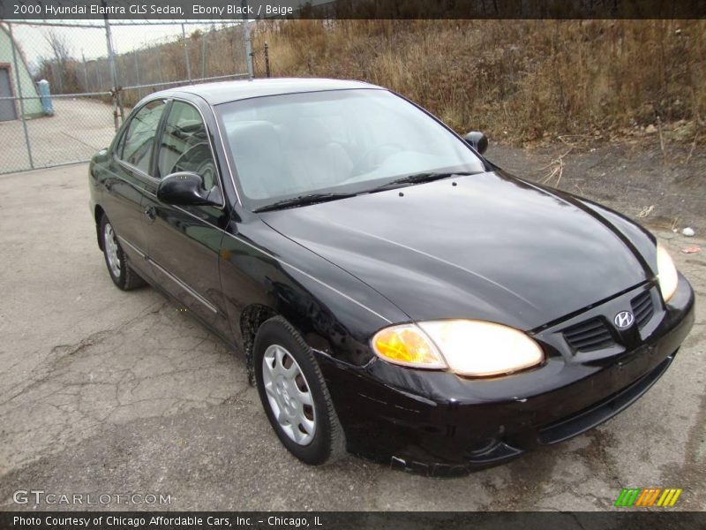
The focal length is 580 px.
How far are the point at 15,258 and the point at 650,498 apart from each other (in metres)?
6.03

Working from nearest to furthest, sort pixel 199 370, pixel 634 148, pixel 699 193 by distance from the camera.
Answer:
1. pixel 199 370
2. pixel 699 193
3. pixel 634 148

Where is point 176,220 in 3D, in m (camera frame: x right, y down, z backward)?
(-1.03, -0.26, -3.39)

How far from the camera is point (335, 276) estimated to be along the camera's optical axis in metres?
2.34

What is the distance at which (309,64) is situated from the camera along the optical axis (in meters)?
15.4

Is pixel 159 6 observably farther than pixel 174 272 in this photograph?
Yes

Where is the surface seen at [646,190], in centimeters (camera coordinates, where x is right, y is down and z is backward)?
(321, -82, -631)

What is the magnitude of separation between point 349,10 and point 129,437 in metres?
14.4

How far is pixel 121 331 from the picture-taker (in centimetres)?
420

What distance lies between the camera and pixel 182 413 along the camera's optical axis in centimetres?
313

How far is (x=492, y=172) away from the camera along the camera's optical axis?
3520 millimetres

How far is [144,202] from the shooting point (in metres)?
3.86

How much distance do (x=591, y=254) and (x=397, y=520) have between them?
1369mm

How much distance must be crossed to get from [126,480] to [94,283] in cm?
301

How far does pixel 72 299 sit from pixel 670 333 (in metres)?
4.42

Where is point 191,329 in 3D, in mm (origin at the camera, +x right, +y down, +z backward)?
(-1159, 461, -4156)

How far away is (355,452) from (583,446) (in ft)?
3.60

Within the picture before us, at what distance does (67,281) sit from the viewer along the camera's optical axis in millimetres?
5289

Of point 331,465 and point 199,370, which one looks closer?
point 331,465

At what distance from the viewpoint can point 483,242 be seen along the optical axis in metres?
2.52

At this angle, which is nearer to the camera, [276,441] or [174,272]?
[276,441]

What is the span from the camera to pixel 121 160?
4488 mm

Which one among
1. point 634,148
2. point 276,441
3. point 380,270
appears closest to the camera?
point 380,270
